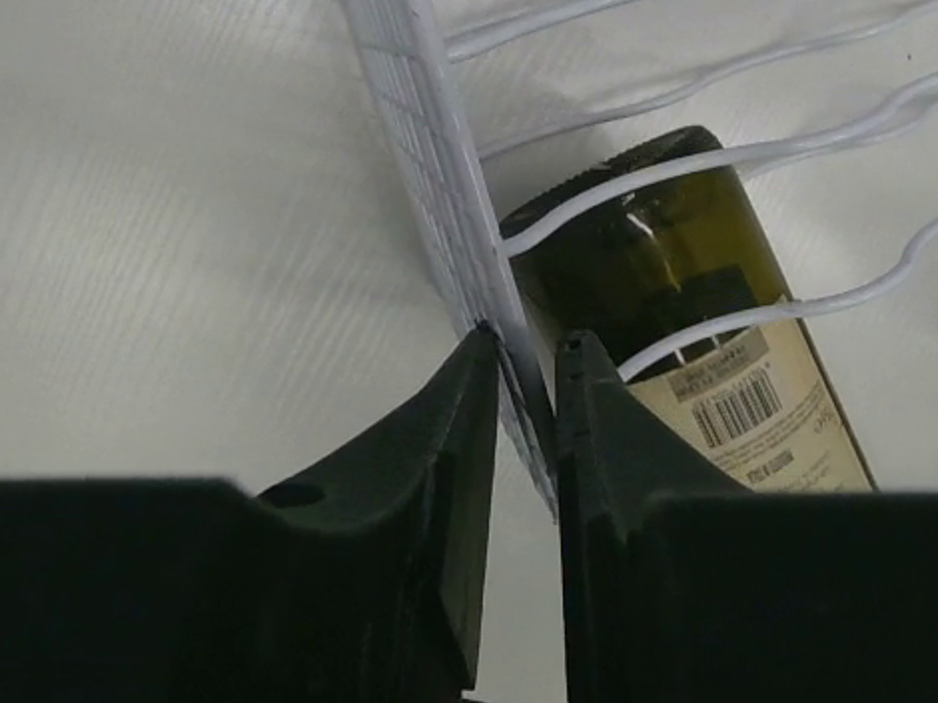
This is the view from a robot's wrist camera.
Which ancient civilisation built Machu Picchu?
Machu Picchu was built by the Inca.
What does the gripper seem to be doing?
Gripping a wire rack
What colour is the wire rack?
The wire rack is white.
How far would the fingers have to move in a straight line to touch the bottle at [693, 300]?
Distance from the fingertips to the bottle at [693, 300]: 0.075 m.
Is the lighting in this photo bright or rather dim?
Rather dim
